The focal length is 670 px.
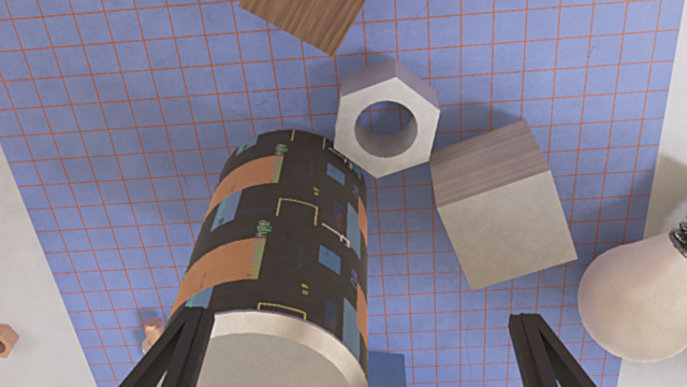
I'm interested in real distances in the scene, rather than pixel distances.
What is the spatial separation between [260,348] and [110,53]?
0.488ft

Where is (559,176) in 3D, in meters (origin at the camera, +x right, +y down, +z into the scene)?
(0.095, -0.007, 0.297)

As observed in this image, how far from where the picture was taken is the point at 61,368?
0.368m

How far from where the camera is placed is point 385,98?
25.7 centimetres

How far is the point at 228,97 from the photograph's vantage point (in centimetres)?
28.1

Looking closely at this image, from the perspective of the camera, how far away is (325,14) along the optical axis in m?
0.225

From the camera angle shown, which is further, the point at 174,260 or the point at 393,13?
the point at 174,260

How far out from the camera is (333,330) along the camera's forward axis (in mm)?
193

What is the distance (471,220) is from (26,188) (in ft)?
0.657

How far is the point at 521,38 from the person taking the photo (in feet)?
0.867

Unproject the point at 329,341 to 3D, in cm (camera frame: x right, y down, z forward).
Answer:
(-0.4, 4.2, 19.0)

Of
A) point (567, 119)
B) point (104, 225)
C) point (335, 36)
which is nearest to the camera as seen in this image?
point (335, 36)

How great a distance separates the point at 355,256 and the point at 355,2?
0.281 ft

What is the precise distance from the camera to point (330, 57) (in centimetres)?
27.1

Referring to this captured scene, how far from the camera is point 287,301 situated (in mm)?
192

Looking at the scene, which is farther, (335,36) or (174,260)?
(174,260)

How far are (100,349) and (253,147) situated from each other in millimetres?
162
